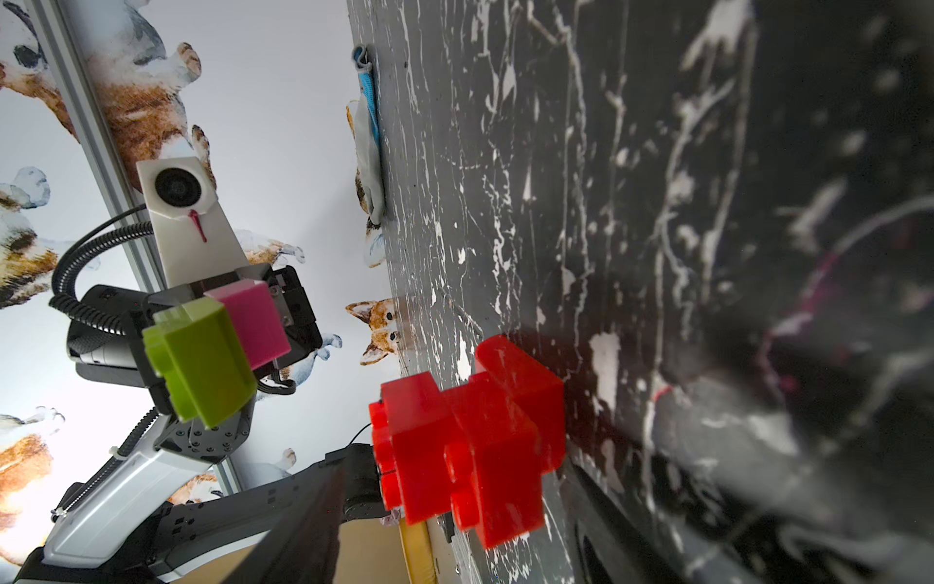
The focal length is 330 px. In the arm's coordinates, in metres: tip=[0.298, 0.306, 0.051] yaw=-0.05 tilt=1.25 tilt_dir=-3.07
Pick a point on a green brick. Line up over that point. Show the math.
Green brick: at (196, 354)
Spot straight below the gripper: (461, 481)
Error right in the picture ≈ -0.061 m
Error up in the picture ≈ 0.015 m
Picture right, in the arm's axes = (cos(yaw), sin(yaw)) = (cos(-0.05), sin(-0.05)) = (0.999, -0.050)
Picture up, in the arm's axes = (-sin(yaw), cos(yaw)) = (0.050, 0.999)
Move = error right * picture right + error up * picture up = -0.061 * (0.999, -0.050) + 0.015 * (0.050, 0.999) = (-0.060, 0.018) m
Goal = tip + move = (0.298, 0.306) + (-0.060, 0.018) = (0.238, 0.324) m
Length of the move = sqrt((-0.060)^2 + 0.018^2) = 0.063 m
Lined up before moving (within 0.02 m)? 0.063 >= 0.02, so no
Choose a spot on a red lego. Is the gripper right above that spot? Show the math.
Red lego: at (468, 445)
Spot straight below the gripper: (461, 481)
Error right in the picture ≈ -0.001 m
Error up in the picture ≈ 0.015 m
Picture right, in the arm's axes = (cos(yaw), sin(yaw)) = (cos(-0.05), sin(-0.05)) = (0.999, -0.050)
Picture up, in the arm's axes = (-sin(yaw), cos(yaw)) = (0.050, 0.999)
Move = error right * picture right + error up * picture up = -0.001 * (0.999, -0.050) + 0.015 * (0.050, 0.999) = (0.000, 0.015) m
Goal = tip + move = (0.298, 0.306) + (0.000, 0.015) = (0.298, 0.321) m
Length of the move = sqrt(0.000^2 + 0.015^2) = 0.015 m
Lined up (within 0.02 m)? 0.015 < 0.02, so yes
